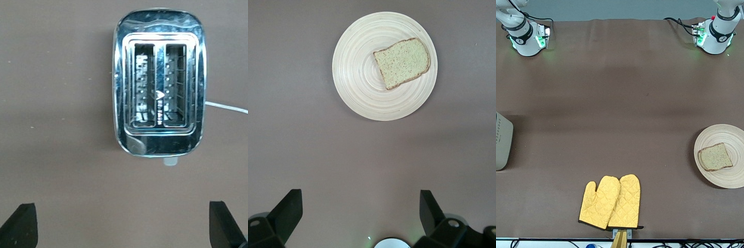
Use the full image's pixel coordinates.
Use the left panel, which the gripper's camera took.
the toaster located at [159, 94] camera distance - 488 mm
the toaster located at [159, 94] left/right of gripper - Right
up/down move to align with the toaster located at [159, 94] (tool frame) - 33 mm up
